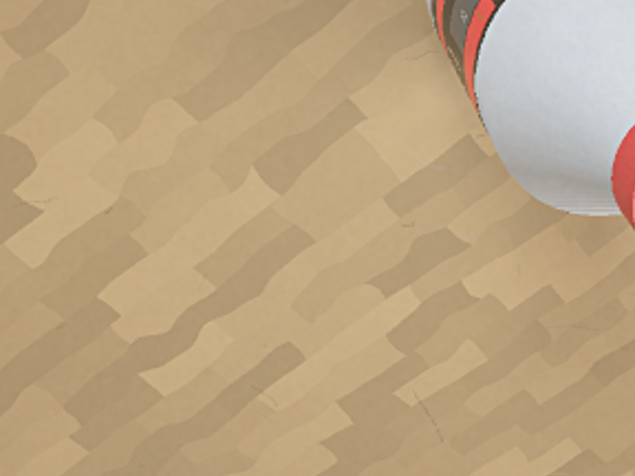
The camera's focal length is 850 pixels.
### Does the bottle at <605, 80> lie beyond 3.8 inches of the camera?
yes

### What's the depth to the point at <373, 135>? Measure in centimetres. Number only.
34.3

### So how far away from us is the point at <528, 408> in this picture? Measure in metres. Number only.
0.406

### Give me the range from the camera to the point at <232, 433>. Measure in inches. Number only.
16.2

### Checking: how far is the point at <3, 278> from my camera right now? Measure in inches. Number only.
14.7

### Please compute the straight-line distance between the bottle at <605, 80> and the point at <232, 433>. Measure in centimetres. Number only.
28.9

